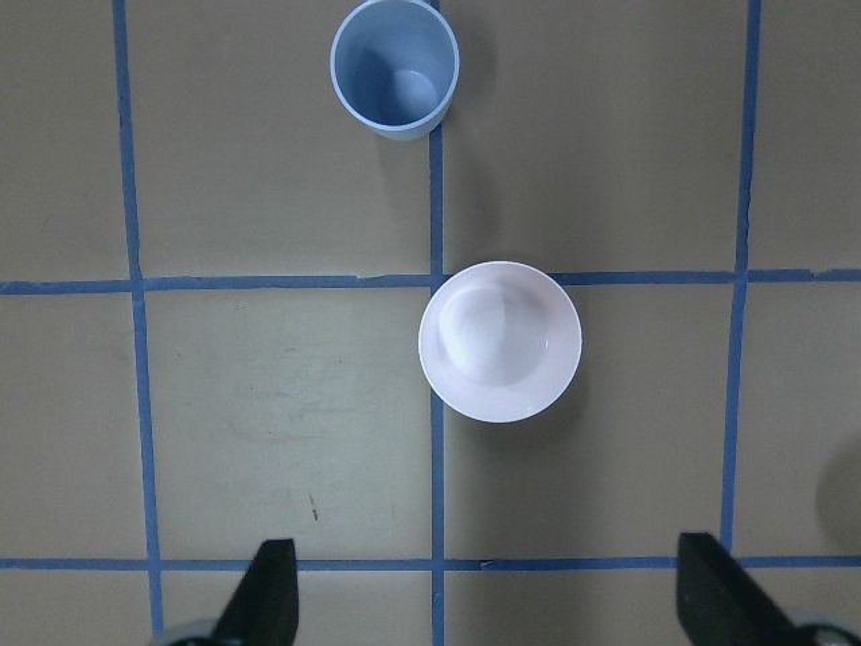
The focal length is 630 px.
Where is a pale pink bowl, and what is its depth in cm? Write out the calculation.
Pixel: (499, 341)
Opposite edges: (419, 342), (583, 342)
Span in the image = 583 - 419 = 164 px
True span ≈ 12.0 cm
Distance = focal length * true span / span in the image = 630 * 12.0 / 164 = 46.1 cm
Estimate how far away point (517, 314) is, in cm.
48.9
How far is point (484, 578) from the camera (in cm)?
52.9
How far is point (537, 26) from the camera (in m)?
0.454
